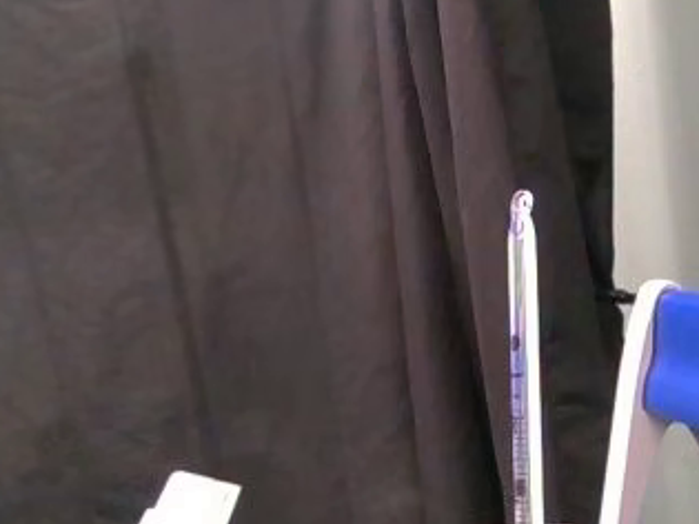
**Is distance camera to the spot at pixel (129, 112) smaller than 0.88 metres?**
Nope

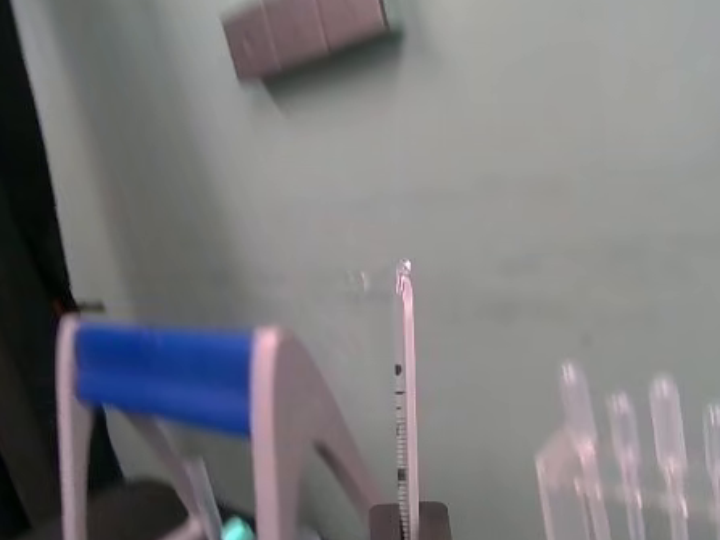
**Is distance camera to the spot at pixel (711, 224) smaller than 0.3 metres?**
Nope

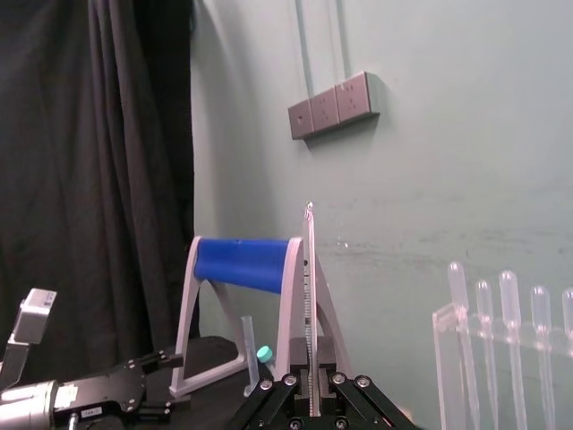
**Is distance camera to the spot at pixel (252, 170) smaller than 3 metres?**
Yep

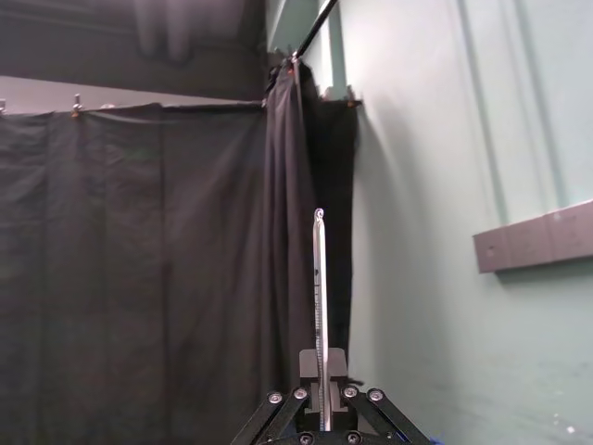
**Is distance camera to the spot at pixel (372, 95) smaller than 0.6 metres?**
Nope

